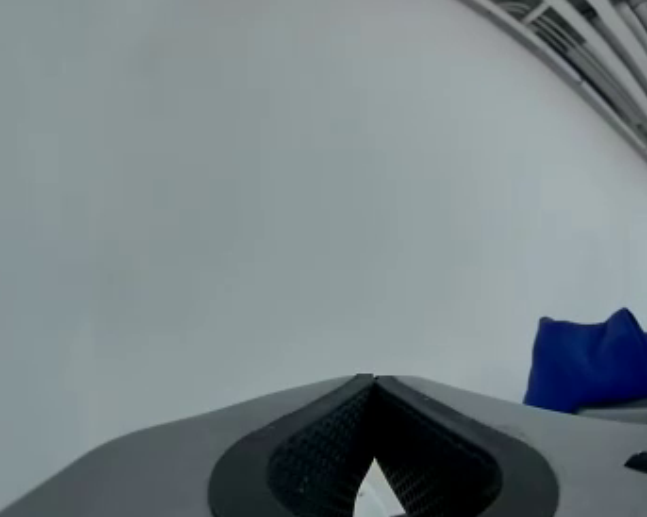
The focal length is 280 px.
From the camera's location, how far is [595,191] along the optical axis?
1.384m

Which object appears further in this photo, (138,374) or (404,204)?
(404,204)

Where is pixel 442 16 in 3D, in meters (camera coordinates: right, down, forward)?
(0.543, -1.185, 1.031)

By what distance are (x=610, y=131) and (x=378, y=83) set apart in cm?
225.1

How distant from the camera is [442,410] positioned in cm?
8.0

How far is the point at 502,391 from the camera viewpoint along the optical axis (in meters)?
1.114

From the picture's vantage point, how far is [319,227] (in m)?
0.881

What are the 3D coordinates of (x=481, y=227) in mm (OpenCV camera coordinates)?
(658, -126, 1068)

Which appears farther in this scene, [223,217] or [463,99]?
[463,99]

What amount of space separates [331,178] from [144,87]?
2.130ft

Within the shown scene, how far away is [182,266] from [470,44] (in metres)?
1.581

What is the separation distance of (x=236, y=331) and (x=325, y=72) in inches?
35.16

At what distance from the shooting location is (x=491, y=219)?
1085 millimetres

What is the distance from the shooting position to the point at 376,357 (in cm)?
93.4

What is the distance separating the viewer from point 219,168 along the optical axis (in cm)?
79.8

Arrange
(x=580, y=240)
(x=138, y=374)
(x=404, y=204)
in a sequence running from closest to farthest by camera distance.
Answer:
(x=138, y=374) < (x=404, y=204) < (x=580, y=240)

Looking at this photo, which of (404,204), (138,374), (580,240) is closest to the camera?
(138,374)

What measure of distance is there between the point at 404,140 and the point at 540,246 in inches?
35.77

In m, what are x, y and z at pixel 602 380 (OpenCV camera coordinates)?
(0.186, 0.089, 0.133)

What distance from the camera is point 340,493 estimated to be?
86 millimetres

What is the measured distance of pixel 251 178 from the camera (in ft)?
2.703

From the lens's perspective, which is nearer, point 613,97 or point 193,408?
point 193,408

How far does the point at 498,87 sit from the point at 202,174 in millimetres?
1408
